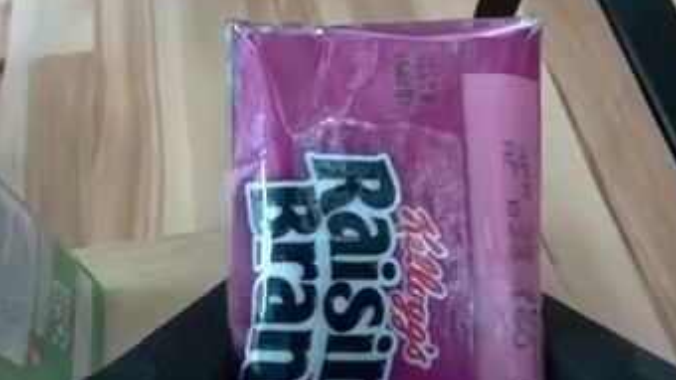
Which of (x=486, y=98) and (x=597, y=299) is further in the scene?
(x=597, y=299)

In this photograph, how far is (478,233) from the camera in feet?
0.25

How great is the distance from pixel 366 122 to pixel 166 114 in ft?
0.79

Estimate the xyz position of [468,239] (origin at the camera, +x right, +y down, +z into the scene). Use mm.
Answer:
(15, 6, 77)

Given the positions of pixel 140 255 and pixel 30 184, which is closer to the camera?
pixel 140 255

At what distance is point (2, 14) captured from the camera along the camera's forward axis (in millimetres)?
331

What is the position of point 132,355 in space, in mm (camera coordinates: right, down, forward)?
(-23, 18, 70)

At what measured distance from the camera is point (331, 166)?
0.253ft

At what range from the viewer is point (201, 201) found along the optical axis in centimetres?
28.1

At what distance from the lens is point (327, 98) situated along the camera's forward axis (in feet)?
0.26

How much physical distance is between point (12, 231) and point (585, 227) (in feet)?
0.72

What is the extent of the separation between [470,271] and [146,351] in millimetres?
38

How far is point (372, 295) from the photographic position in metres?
0.07

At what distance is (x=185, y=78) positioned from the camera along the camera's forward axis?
310mm

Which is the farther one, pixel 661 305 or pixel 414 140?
pixel 661 305

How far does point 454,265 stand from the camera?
0.08 meters

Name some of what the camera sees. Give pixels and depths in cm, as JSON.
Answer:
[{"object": "narrow printed panel", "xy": [257, 367], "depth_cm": 7.4}, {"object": "pink cereal box", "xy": [386, 297], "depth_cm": 7.5}]
